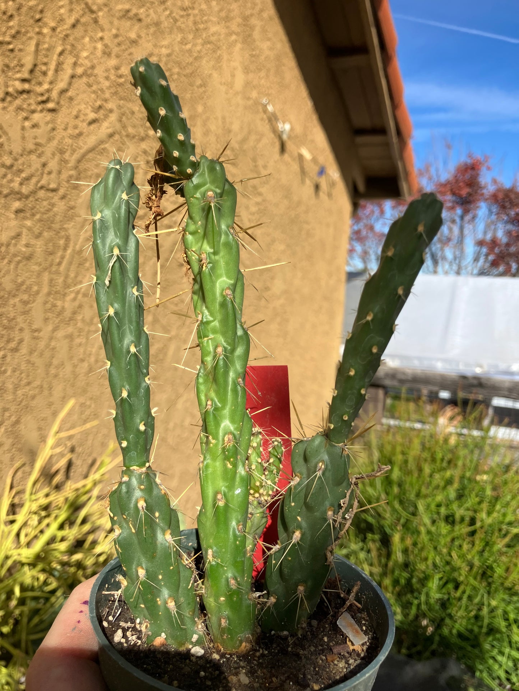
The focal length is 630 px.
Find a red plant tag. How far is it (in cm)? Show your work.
Position in the image: (273, 427)
Opposite edges: (260, 572), (270, 365)
Size in the image = √((270 - 260)² + (572 - 365)²) = 207 px
Real size ≈ 7.9 cm
Depth = focal length · real size / size in the image = 630 · 7.9 / 207 = 24.0 cm
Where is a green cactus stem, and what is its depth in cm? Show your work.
Position in the image: (221, 401)
Opposite edges: (211, 160), (235, 650)
Size in the image = √((235 - 211)² + (650 - 160)²) = 491 px
Real size ≈ 15.2 cm
Depth = focal length · real size / size in the image = 630 · 15.2 / 491 = 19.5 cm
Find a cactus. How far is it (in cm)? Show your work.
Position in the image: (223, 406)
Opposite edges: (157, 66), (240, 651)
Size in the image = √((240 - 157)² + (651 - 66)²) = 591 px
Real size ≈ 18.1 cm
Depth = focal length · real size / size in the image = 630 · 18.1 / 591 = 19.3 cm
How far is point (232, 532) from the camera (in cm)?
20.0
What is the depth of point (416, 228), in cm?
17.7
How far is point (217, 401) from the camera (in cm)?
19.5
